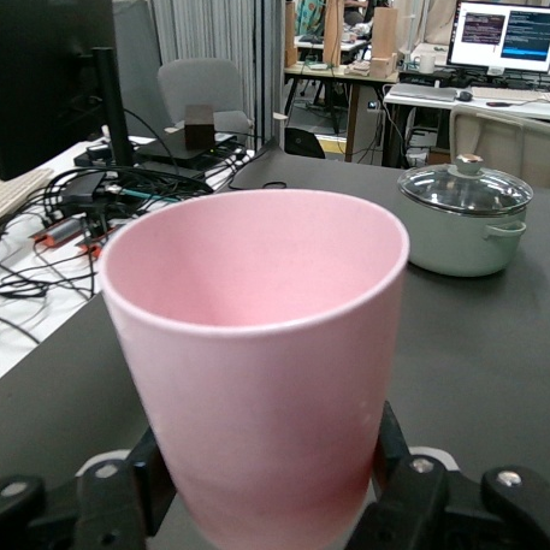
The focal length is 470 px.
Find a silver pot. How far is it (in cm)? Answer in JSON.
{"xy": [461, 210], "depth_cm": 76.5}
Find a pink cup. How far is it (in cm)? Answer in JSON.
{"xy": [254, 300], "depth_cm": 14.3}
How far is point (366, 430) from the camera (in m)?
0.102
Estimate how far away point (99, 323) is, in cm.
70.2
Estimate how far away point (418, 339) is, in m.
0.698
